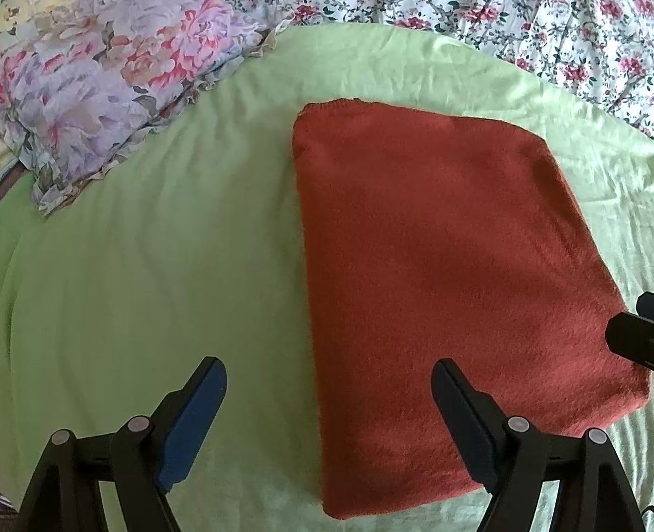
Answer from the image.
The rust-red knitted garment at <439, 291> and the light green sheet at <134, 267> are 21.7 cm apart.
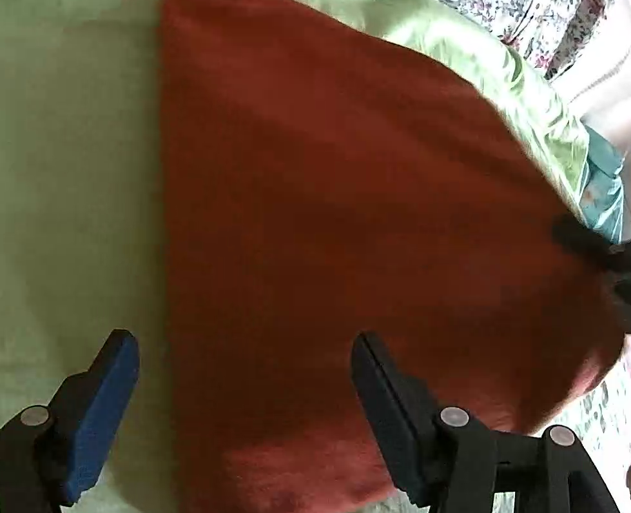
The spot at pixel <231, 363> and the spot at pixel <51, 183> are 11.1 cm apart.
